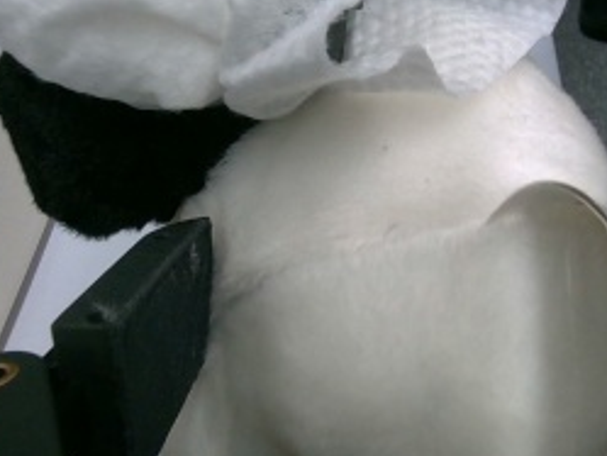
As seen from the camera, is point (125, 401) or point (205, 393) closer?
point (125, 401)

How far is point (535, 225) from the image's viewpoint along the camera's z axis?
8.1cm

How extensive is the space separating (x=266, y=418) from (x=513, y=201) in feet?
0.18

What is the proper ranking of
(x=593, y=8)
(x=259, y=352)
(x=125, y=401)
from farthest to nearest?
(x=593, y=8), (x=259, y=352), (x=125, y=401)

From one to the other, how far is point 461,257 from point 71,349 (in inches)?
2.21

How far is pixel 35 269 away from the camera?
0.34 metres

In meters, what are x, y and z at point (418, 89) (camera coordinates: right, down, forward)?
(0.023, -0.028, 0.105)

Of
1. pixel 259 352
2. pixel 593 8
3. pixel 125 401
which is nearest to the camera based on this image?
pixel 125 401

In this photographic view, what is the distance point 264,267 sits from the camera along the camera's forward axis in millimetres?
92

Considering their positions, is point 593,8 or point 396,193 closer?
point 396,193

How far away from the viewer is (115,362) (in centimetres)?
6.8

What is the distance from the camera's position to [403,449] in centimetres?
8.3

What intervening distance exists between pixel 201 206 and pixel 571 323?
0.07 meters

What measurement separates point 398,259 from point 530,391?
0.03 meters

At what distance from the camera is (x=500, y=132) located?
8.7 cm

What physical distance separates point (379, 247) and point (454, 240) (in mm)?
12

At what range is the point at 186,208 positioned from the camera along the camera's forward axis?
10.9cm

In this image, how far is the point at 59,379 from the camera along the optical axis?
70 millimetres

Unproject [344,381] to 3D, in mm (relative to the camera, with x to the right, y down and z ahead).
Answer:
(7, 24, 84)

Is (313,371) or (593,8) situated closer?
(313,371)

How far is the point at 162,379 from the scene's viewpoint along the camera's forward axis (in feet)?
0.26

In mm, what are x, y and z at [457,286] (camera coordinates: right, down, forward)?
(24, 9, 82)

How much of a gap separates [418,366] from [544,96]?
5.4 centimetres
